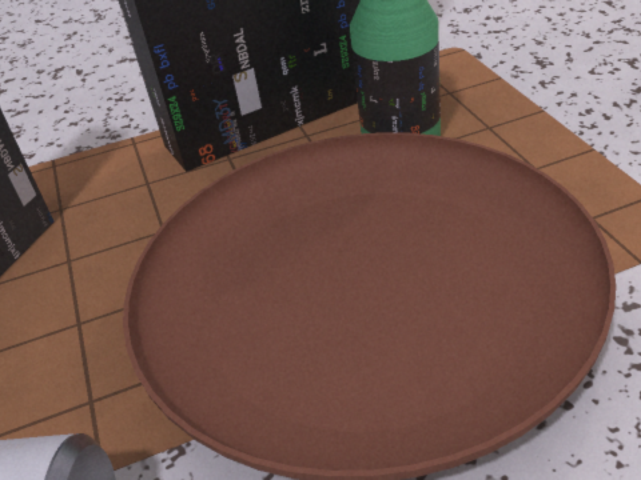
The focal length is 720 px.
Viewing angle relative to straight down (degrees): 50
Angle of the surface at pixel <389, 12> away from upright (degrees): 28
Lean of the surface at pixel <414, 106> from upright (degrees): 0
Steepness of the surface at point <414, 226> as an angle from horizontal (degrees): 0
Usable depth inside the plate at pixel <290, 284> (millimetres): 19
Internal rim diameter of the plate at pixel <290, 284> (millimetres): 209
